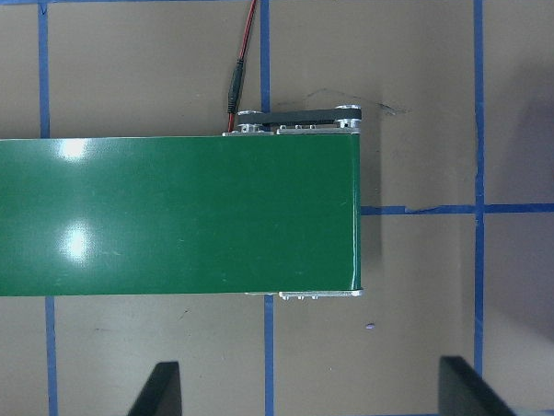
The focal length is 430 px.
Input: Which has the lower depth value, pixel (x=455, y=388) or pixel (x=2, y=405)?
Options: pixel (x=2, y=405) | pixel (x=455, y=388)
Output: pixel (x=455, y=388)
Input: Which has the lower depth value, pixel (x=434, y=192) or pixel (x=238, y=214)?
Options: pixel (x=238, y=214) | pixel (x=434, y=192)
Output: pixel (x=238, y=214)
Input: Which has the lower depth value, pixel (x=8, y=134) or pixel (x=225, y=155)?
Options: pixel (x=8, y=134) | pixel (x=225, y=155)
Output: pixel (x=225, y=155)
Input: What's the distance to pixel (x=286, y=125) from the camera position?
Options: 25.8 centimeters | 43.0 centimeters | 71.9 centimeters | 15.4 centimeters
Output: 43.0 centimeters
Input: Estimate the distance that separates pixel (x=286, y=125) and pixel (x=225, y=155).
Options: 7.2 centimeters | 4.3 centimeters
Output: 7.2 centimeters
